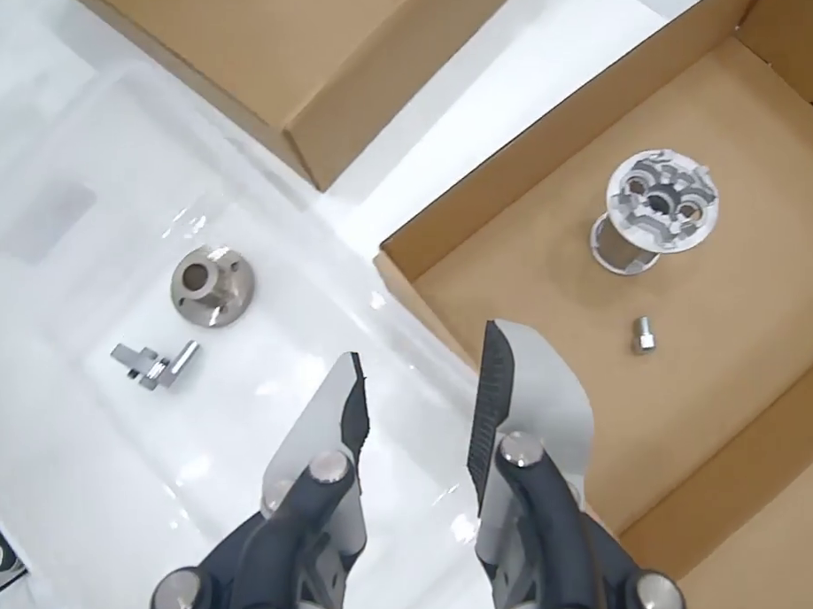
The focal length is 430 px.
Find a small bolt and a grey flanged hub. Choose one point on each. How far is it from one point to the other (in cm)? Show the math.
Small bolt: at (644, 335), depth ≈ 26.0 cm
Grey flanged hub: at (212, 284), depth ≈ 27.1 cm
Gap in the image plane ≈ 27.4 cm
Depth gap = 27.1 - 26.0 = 1.1 cm
Total distance = √(gap in the image plane² + depth gap²) = √(27.4² + 1.1²) = 27.4 cm
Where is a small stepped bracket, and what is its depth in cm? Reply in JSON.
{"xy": [153, 366], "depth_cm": 26.9}
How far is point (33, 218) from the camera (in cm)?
31.2
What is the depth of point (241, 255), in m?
0.294
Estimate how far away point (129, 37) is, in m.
0.315
